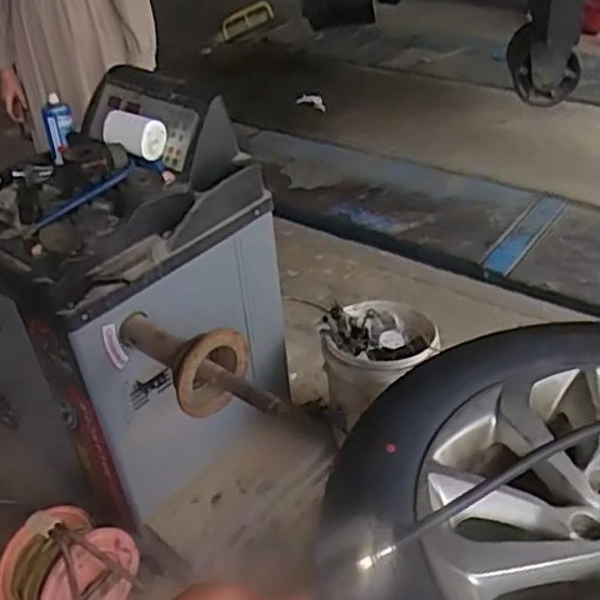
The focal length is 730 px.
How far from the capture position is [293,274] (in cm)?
266.5

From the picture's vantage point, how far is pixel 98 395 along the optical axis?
146.2 cm

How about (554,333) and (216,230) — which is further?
(216,230)

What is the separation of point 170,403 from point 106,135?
590mm

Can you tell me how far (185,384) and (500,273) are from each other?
168.0cm

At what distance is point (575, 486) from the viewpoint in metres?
0.768

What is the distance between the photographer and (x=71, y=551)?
57.11 inches

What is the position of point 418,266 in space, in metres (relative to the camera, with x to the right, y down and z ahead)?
(0.438, -0.118, 2.714)

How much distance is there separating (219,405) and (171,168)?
0.529 m

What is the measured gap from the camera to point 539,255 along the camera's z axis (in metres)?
2.639

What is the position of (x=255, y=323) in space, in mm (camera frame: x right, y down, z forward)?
(-107, 58, 1759)

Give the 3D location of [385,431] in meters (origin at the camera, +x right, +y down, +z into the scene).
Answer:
(0.098, 0.152, 0.826)

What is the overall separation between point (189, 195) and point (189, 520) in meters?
0.823

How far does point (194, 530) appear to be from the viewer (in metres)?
1.802

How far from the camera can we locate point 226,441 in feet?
5.978

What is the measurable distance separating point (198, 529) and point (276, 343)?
0.514 meters

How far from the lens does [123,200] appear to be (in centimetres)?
145.2

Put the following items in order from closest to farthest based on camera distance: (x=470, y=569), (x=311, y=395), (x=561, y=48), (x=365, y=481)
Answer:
(x=470, y=569)
(x=365, y=481)
(x=561, y=48)
(x=311, y=395)

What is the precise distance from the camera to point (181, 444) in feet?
5.747

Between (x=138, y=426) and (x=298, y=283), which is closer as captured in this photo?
(x=138, y=426)

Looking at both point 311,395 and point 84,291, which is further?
point 311,395

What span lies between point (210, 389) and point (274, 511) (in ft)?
2.077

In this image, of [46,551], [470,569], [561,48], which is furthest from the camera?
[46,551]
